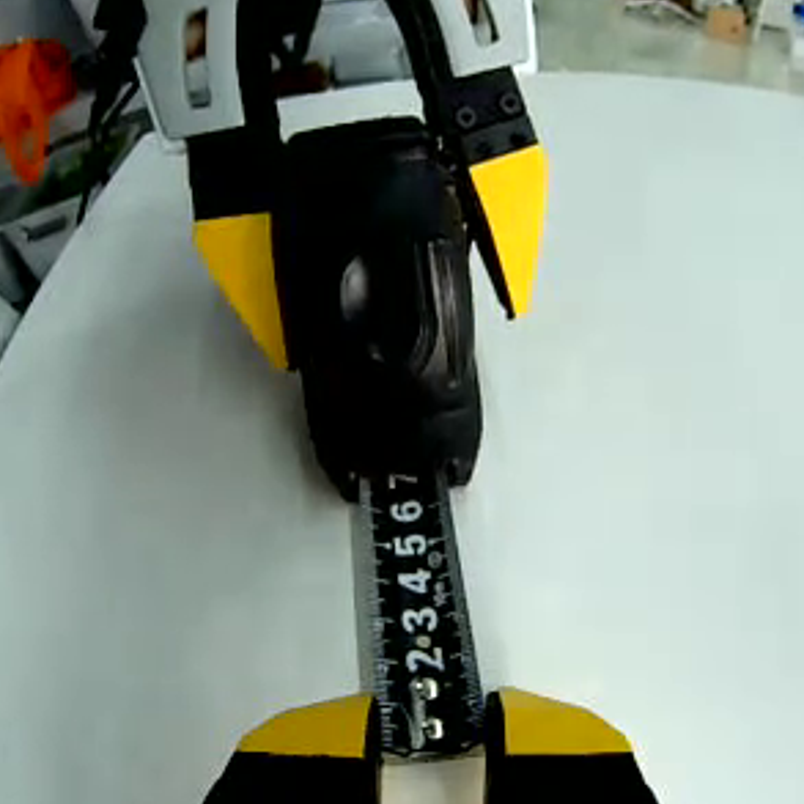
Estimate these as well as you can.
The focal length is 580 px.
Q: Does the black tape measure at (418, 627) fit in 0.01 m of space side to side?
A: nope
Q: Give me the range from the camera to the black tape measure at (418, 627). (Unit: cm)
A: 12.6
